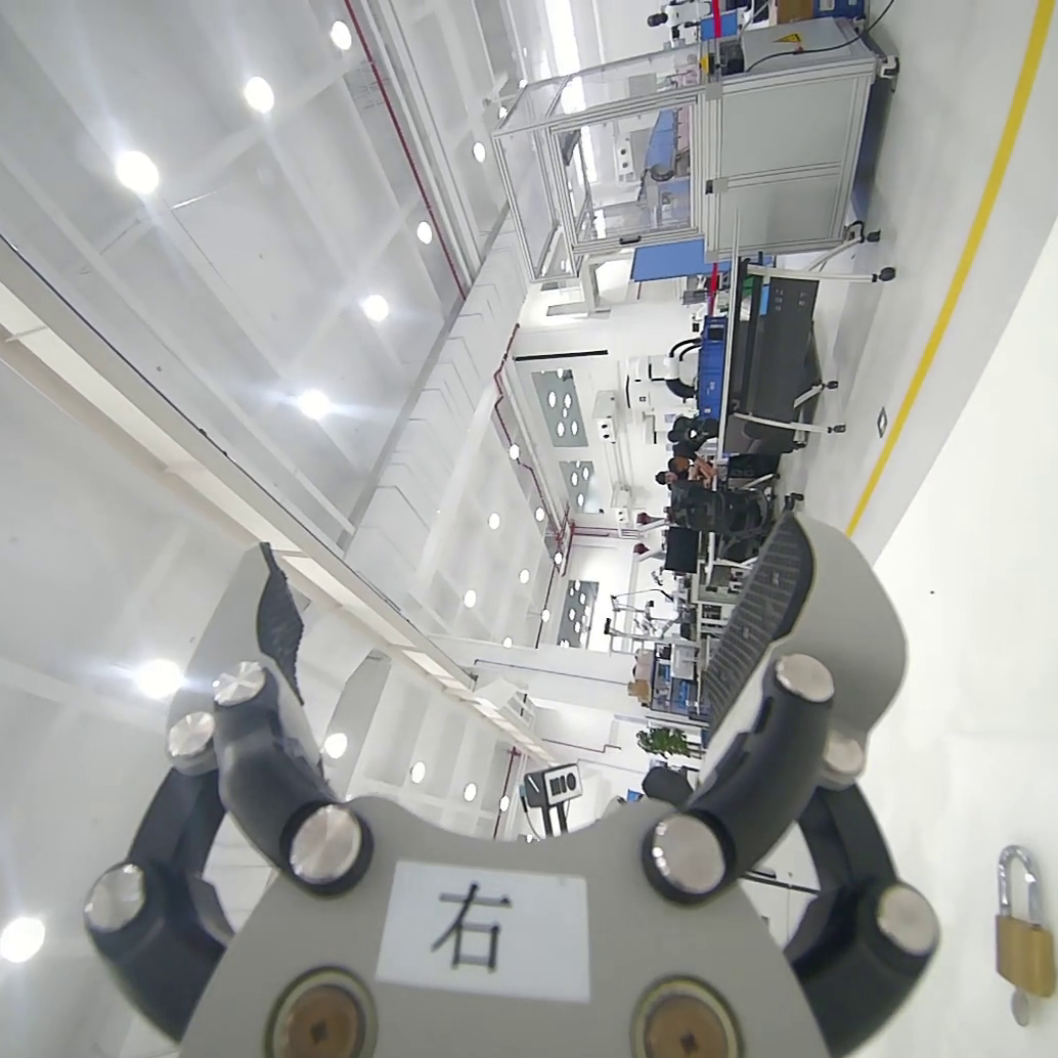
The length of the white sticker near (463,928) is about two centimetres.
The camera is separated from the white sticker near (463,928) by five centimetres.
